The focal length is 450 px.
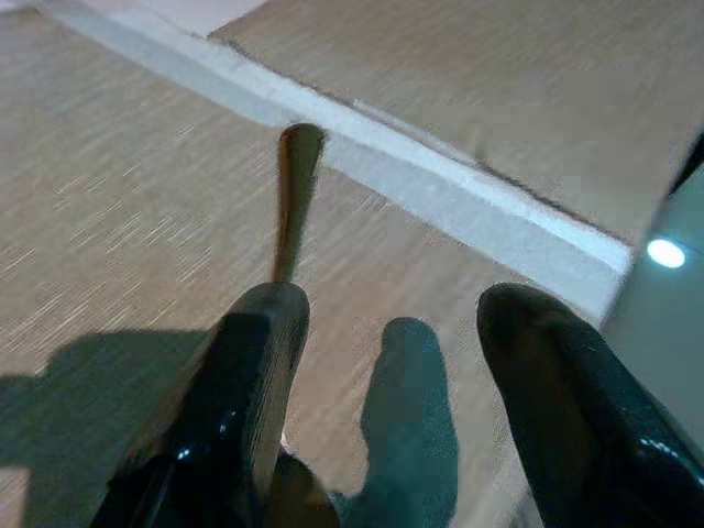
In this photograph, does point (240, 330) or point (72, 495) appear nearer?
point (240, 330)

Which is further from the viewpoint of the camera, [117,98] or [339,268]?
[117,98]

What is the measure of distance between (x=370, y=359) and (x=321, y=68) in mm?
147

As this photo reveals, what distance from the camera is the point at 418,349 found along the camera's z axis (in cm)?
13.1

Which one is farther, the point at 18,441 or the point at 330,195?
the point at 330,195

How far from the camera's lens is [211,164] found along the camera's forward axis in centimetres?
17.1

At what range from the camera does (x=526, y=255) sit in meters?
0.154

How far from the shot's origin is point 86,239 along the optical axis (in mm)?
147

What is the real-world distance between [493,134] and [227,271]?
12.3 cm

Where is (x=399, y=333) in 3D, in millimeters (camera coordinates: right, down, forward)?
(14, 22, 134)

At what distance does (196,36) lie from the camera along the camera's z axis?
0.225m

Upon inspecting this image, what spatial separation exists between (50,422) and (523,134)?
0.194 metres

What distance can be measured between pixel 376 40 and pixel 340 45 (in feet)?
0.064

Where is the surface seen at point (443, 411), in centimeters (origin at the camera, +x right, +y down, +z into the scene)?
(2.4, 4.1, 12.1)

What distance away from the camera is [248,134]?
0.182 metres

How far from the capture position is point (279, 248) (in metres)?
0.150

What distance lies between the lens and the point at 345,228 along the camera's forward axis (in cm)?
15.6
